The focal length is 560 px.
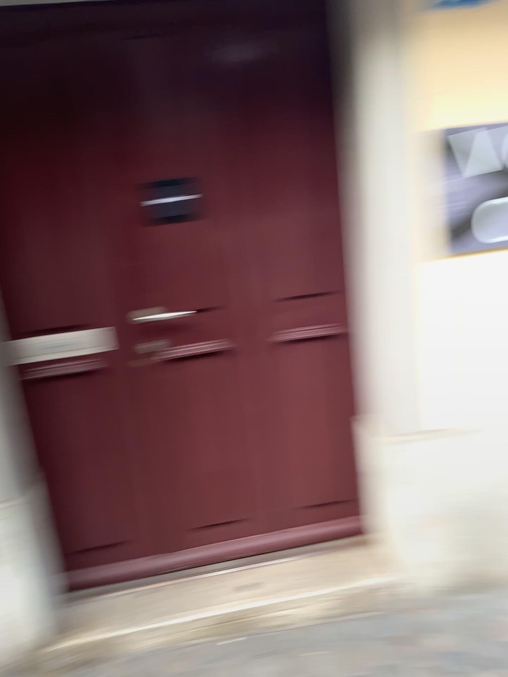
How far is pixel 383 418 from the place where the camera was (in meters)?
1.89

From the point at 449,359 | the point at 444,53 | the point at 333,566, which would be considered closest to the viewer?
the point at 444,53

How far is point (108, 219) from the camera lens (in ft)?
5.98

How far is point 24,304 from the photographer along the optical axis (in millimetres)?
1827

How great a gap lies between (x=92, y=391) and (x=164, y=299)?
0.40m

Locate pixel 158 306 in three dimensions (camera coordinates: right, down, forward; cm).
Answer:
(-33, -10, 191)

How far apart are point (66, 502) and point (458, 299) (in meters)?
1.51

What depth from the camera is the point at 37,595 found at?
1862 millimetres

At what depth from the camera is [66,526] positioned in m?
2.01

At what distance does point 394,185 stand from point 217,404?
952 mm

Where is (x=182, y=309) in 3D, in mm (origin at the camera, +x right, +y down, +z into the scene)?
(-248, -93, 1934)

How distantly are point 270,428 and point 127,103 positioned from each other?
120 cm

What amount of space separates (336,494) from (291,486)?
186mm

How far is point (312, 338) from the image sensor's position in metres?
2.03

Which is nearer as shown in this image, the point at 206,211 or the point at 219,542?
the point at 206,211

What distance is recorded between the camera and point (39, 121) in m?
1.73

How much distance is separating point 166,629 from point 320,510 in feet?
2.28

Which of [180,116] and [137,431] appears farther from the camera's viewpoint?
[137,431]

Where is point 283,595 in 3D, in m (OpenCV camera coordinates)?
(0.10, 0.89, 1.94)

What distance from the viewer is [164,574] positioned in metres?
2.08

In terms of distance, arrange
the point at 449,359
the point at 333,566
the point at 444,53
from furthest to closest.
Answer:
the point at 333,566, the point at 449,359, the point at 444,53

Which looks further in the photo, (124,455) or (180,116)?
(124,455)

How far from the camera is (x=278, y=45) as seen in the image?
5.92 feet
